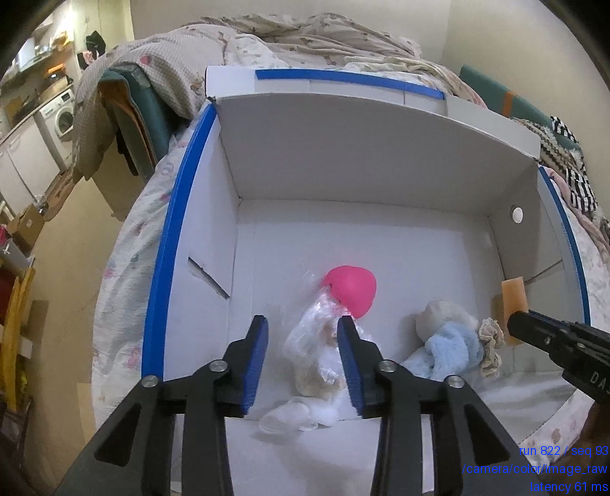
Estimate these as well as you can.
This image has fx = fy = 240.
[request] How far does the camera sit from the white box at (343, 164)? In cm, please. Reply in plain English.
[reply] It's about 19.4 cm away.
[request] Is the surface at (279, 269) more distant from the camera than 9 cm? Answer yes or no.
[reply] yes
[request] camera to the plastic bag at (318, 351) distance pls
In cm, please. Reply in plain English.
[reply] 15.7 cm or so.
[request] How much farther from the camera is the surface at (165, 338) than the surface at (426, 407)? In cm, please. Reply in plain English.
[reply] 2.3 cm more distance.
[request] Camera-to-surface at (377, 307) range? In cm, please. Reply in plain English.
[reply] 20.0 cm from the camera.
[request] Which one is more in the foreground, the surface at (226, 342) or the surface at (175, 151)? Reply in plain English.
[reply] Looks like the surface at (226, 342).
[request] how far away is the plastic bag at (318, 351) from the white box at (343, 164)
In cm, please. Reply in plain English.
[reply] 15.5 cm or so.
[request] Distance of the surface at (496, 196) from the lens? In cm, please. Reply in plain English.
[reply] It's roughly 20.6 cm from the lens.
